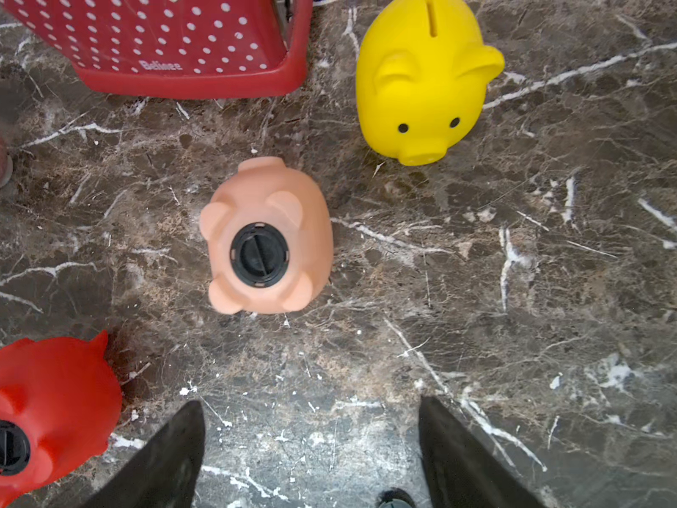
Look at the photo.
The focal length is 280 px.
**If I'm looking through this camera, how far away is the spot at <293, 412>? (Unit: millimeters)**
278 mm.

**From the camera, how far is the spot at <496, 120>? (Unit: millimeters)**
293 mm.

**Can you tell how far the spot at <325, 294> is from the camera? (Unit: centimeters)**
28.7 cm.

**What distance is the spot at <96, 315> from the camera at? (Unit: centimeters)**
30.1 cm.

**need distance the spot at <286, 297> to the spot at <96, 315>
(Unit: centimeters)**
26.7 cm.

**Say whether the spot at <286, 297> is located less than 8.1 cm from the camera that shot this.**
No.

